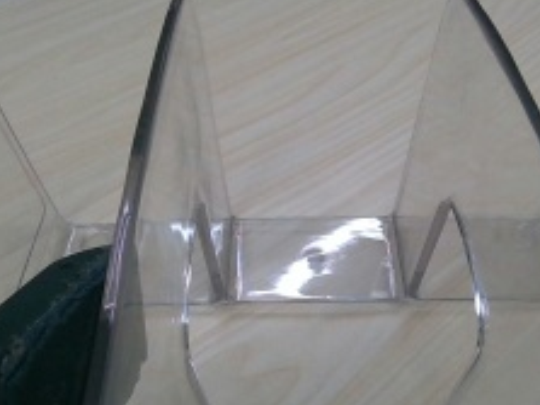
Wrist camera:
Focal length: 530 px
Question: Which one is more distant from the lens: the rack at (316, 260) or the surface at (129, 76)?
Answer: The surface at (129, 76)

